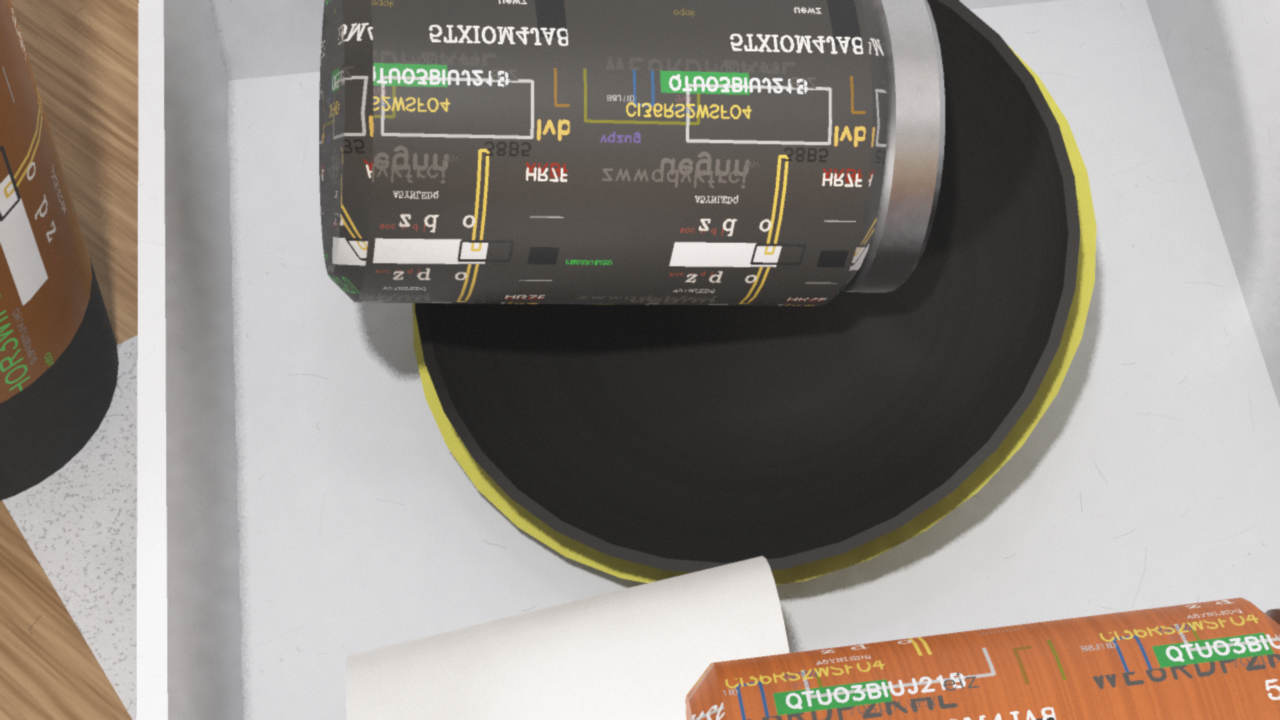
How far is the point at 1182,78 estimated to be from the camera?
2.457 ft

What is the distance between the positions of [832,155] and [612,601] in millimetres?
118

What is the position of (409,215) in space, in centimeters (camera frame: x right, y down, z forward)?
(-5.3, -3.4, 57.7)

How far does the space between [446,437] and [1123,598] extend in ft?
0.609

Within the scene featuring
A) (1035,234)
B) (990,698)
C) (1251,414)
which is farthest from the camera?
(1251,414)

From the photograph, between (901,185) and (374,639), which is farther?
(374,639)

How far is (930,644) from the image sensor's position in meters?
0.498

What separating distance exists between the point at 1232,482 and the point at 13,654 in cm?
32.9

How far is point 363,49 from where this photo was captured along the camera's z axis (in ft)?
1.871

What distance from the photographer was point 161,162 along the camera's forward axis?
23.33 inches

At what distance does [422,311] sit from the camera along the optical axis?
659 millimetres

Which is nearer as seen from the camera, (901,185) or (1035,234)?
(901,185)

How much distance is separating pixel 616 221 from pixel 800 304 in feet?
0.216

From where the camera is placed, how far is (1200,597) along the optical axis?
653 millimetres

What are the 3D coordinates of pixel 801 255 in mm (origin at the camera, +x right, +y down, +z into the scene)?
(39, -25, 603)

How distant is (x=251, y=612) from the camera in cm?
65.4

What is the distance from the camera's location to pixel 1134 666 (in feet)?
1.585
